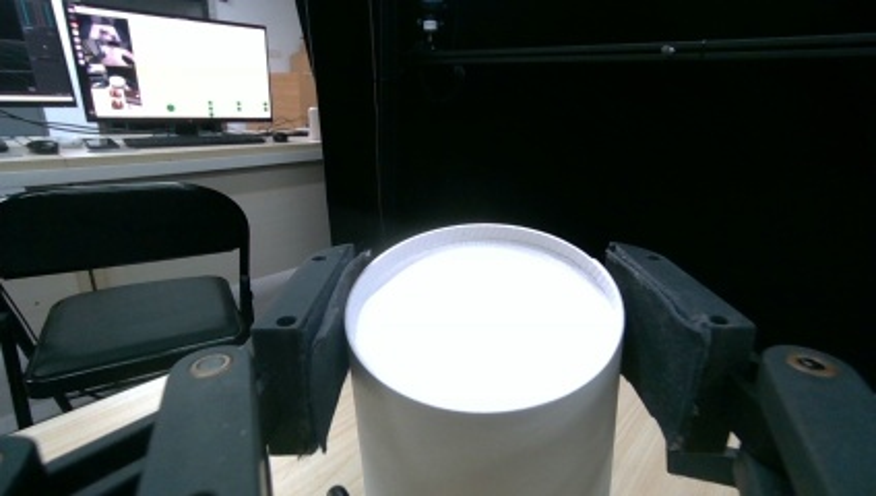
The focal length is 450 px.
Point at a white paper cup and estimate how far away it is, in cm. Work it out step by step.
Position in the image: (486, 362)
Endpoints: (352, 359), (618, 359)
Size in pixels = 618 - 352 = 266 px
True size ~ 4.8 cm
Distance from the camera = focal length * true size / size in pixels = 450 * 4.8 / 266 = 8.1 cm
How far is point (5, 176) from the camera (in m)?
1.081
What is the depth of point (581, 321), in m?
0.085
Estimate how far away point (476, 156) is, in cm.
133.5
